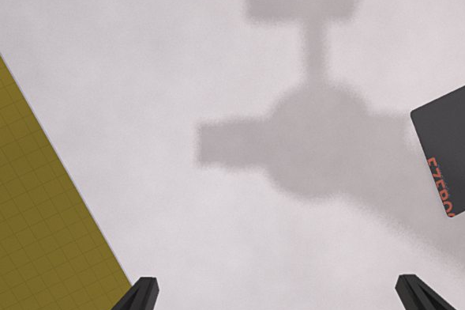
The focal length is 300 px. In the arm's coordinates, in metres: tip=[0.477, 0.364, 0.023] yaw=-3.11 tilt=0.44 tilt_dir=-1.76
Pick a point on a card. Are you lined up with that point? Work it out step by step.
Card: pixel (460, 149)
Spot straight below the gripper: (246, 207)
Error right in the image ≈ 0.156 m
Error up in the image ≈ 0.038 m
Image right, in the arm's axes = (cos(yaw), sin(yaw)) = (cos(-3.11), sin(-3.11)) = (-1.000, -0.032)
Image up, in the arm's axes = (-sin(yaw), cos(yaw)) = (0.032, -1.000)
Move = error right × image right + error up × image up = 0.156 × (-1.000, -0.032) + 0.038 × (0.032, -1.000) = (-0.155, -0.043) m
Target = tip + move = (0.477, 0.364) + (-0.155, -0.043) = (0.322, 0.321) m
Distance to move = √((-0.155)² + (-0.043)²) = 0.161 m
Lined up (within 0.02 m)? 0.161 ≥ 0.02, so no
